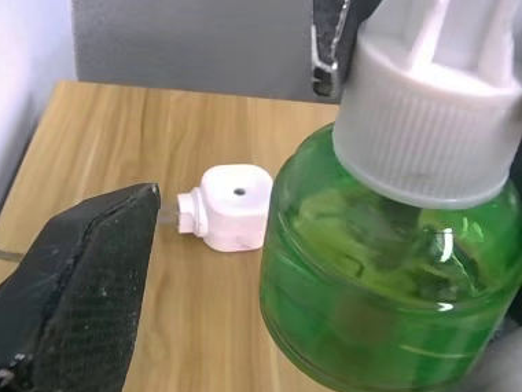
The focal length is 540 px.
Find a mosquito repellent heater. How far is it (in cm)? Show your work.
Pixel: (231, 209)
Opposite edges: (225, 165), (225, 252)
Span in pixels = 252 - 165 = 87 px
Real span ≈ 6.7 cm
Distance from the camera = focal length · real span / span in pixels = 540 · 6.7 / 87 = 41.6 cm
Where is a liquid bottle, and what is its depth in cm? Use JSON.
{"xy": [392, 277], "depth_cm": 8.8}
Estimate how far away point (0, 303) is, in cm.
6.3
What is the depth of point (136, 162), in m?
0.469
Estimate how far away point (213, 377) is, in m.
0.339
